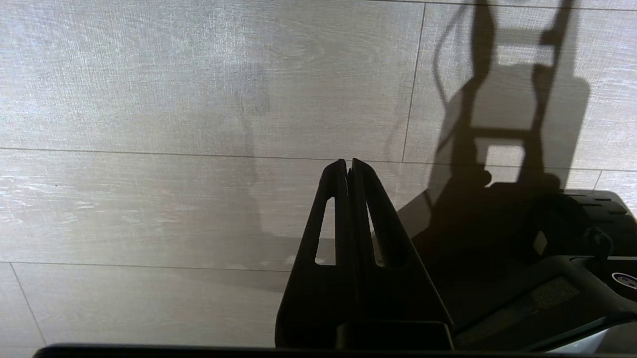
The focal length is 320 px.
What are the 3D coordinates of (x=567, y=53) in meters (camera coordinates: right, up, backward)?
(0.299, 0.154, -0.391)

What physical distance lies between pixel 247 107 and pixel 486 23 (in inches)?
12.07

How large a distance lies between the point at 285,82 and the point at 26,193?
1.413 ft

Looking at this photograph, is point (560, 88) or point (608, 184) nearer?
point (560, 88)

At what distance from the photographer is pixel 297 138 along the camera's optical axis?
43.8 centimetres

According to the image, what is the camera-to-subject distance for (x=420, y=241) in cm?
50.4

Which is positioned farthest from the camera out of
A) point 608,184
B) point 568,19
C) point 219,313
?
point 219,313

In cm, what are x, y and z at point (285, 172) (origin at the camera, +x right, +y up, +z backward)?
(-4.9, 1.2, -45.9)

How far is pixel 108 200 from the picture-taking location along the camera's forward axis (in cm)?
48.2

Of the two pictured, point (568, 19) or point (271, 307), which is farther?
point (271, 307)

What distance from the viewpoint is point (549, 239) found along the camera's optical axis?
0.418 metres

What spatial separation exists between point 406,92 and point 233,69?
0.220 m

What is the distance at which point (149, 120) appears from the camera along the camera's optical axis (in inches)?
16.96

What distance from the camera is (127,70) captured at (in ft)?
1.331

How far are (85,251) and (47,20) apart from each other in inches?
13.41

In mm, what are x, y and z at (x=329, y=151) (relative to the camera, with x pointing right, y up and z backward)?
(12, 41, -445)

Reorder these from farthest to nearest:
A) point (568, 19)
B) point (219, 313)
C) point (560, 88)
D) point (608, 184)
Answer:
1. point (219, 313)
2. point (608, 184)
3. point (560, 88)
4. point (568, 19)

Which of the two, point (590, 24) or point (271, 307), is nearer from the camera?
point (590, 24)

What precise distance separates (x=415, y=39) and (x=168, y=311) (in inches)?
23.01

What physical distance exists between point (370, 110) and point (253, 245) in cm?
27.2

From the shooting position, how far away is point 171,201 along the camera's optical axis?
480 millimetres

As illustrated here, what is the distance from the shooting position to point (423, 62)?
0.398 m

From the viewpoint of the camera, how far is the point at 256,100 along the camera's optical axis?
41.9 cm
